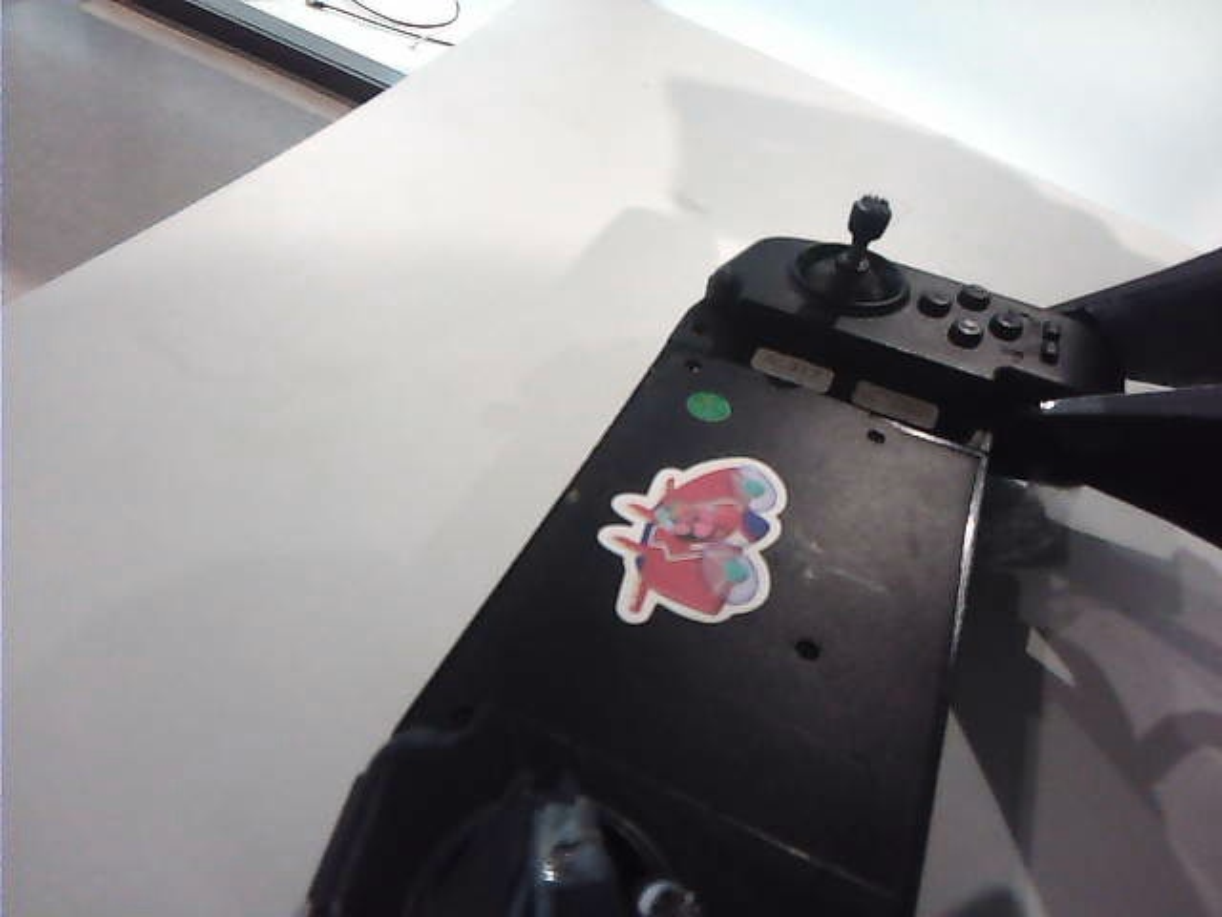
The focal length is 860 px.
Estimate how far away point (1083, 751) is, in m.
0.192
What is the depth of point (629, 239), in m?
0.283
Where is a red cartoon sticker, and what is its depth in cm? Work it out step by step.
Pixel: (707, 520)
Endpoints: (598, 540), (776, 540)
Span in the image = 776 − 598 = 178 px
Physical span ≈ 3.5 cm
Depth = focal length × physical span / span in the image = 860 × 3.5 / 178 = 16.9 cm
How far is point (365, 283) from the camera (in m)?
0.236
